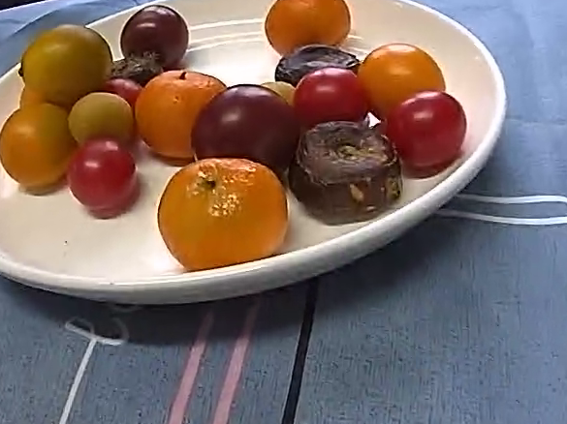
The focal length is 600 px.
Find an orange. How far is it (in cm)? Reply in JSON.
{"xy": [224, 206], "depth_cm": 18.5}
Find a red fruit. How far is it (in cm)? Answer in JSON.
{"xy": [331, 93], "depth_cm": 22.7}
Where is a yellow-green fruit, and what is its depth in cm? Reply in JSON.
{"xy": [68, 62], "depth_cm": 23.4}
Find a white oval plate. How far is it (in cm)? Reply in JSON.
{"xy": [47, 241], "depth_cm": 22.9}
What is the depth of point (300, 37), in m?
0.286
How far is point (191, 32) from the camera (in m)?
0.332
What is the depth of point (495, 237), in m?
0.212
